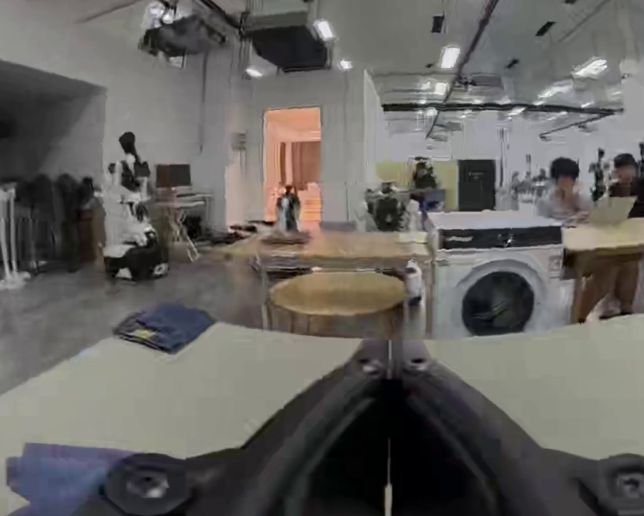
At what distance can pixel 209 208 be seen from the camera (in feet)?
19.844

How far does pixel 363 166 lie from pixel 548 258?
5.121 m

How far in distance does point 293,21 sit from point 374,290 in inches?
172.36

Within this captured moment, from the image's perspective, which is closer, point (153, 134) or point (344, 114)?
point (153, 134)

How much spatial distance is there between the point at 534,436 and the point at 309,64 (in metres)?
6.423

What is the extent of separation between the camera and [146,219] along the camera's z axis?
363.5 centimetres

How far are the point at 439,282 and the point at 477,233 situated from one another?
10.29 inches

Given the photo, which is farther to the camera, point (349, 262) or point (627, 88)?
point (627, 88)

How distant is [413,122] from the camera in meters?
7.117

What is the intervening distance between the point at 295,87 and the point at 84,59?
3.784m

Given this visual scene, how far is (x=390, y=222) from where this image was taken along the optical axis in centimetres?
279.9

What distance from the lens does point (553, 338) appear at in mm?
902

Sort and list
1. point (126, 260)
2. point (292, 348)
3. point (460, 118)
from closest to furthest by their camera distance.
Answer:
1. point (292, 348)
2. point (126, 260)
3. point (460, 118)

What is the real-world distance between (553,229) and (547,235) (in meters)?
0.037

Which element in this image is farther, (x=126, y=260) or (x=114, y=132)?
(x=114, y=132)

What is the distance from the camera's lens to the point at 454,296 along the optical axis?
144.5 cm

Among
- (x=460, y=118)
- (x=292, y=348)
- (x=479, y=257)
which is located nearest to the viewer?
(x=292, y=348)

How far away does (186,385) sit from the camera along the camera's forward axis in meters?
0.805

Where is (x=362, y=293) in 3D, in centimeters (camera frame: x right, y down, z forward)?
(21.8, 19.7, 191.3)

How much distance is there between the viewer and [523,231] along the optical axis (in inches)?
51.50

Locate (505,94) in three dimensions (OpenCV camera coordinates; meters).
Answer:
(4.105, -3.616, 6.524)

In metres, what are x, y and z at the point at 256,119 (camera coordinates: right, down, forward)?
(-1.308, -2.553, 6.235)

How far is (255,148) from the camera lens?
20.908 feet
